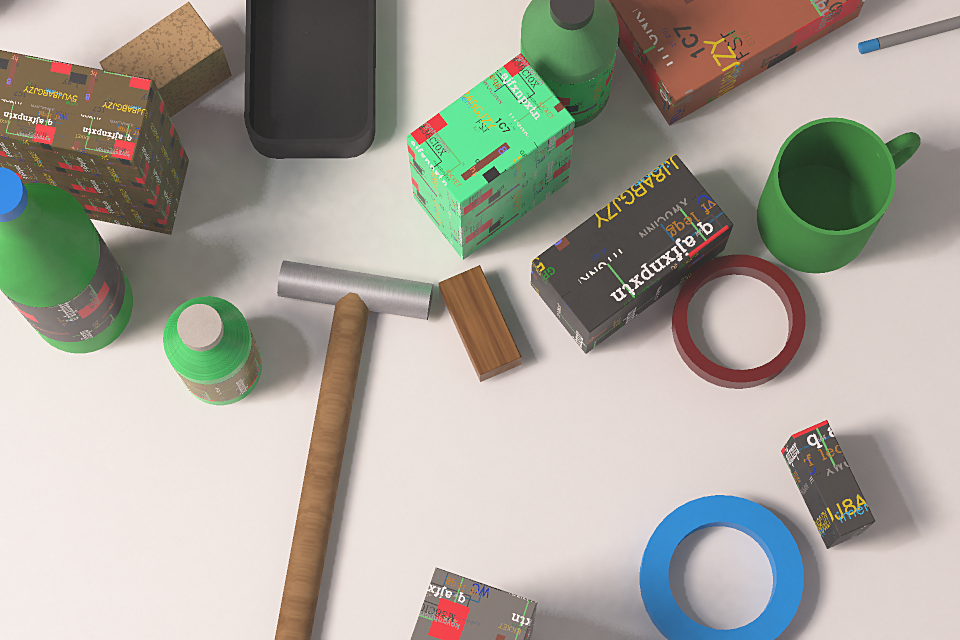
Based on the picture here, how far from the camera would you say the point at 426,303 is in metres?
1.732

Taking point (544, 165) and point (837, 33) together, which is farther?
point (837, 33)

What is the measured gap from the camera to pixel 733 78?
1.763m

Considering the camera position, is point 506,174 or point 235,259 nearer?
point 506,174

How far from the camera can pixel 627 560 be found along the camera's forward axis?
1717 mm

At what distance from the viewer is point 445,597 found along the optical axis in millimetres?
1518

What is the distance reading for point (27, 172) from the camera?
1673 mm

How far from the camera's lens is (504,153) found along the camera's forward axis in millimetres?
1622

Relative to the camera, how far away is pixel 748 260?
1739 millimetres

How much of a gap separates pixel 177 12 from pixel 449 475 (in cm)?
38.7

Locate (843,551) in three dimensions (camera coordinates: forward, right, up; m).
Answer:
(1.717, 0.259, -0.165)

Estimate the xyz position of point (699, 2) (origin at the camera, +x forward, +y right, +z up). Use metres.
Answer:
(1.746, 0.159, 0.230)

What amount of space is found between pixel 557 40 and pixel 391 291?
224mm

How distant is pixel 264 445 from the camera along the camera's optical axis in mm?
1736

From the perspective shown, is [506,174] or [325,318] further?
[325,318]

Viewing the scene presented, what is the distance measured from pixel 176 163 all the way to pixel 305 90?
0.120m

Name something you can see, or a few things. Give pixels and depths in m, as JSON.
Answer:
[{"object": "box", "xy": [630, 253], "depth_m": 1.690}]

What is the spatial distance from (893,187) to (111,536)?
604mm
